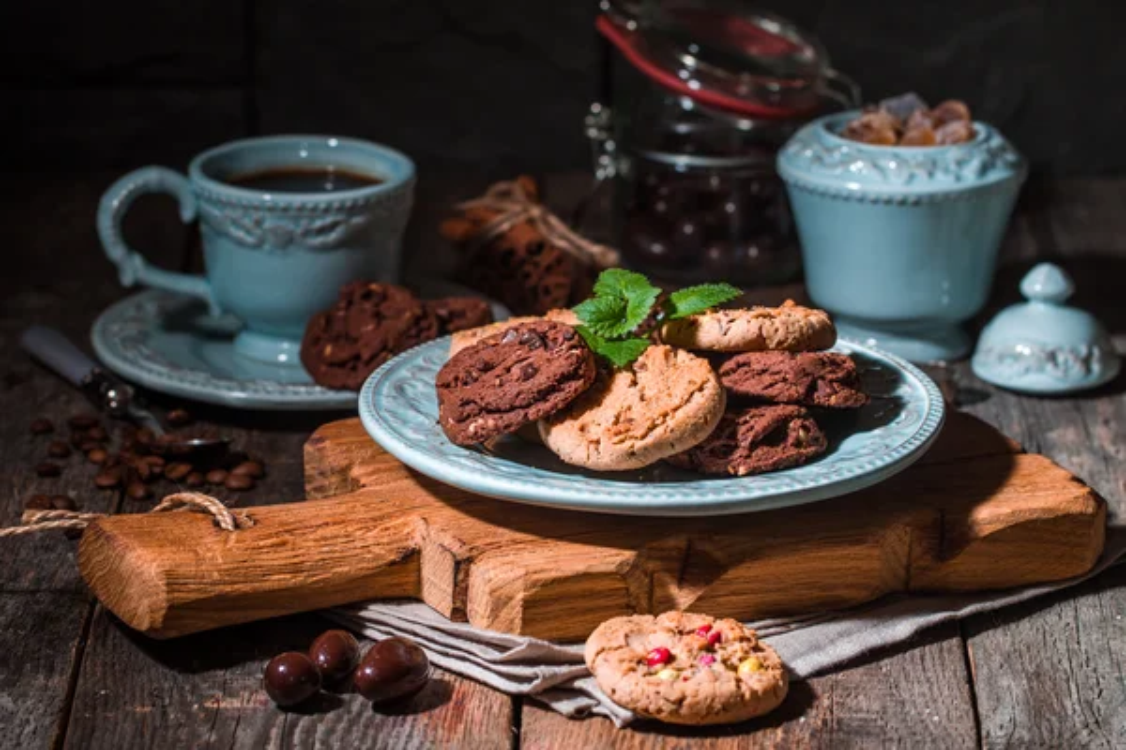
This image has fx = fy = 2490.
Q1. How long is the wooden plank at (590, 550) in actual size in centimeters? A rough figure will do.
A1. 34 centimetres

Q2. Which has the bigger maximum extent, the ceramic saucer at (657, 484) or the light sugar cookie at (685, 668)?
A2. the ceramic saucer

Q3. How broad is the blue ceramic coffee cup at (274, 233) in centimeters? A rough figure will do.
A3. 13 centimetres

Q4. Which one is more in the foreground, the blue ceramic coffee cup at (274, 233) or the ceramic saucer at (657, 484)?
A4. the ceramic saucer

